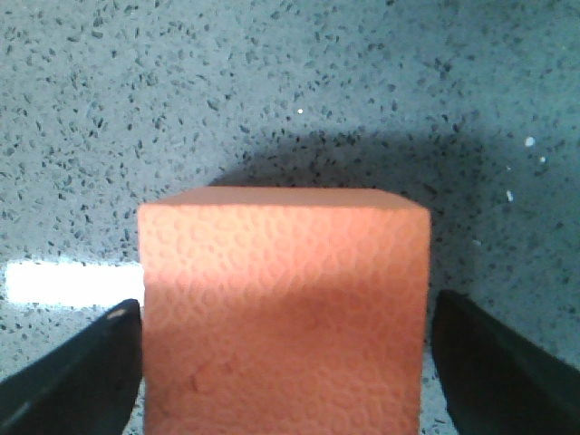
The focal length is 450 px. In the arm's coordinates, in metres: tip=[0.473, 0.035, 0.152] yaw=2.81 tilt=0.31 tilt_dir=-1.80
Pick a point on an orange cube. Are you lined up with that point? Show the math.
Orange cube: at (286, 294)
Spot straight below the gripper: (298, 329)
Gap right in the picture ≈ -0.002 m
Gap up in the picture ≈ 0.015 m
Picture right, in the arm's axes = (cos(yaw), sin(yaw)) = (cos(2.81), sin(2.81)) = (-0.946, 0.326)
Picture up, in the arm's axes = (-sin(yaw), cos(yaw)) = (-0.326, -0.946)
Move = gap right * picture right + gap up * picture up = -0.002 * (-0.946, 0.326) + 0.015 * (-0.326, -0.946) = (-0.003, -0.015) m
Goal = tip + move = (0.473, 0.035) + (-0.003, -0.015) = (0.470, 0.020) m
Length of the move = sqrt((-0.003)^2 + (-0.015)^2) = 0.015 m
Lined up (within 0.02 m)? 0.015 < 0.02, so yes
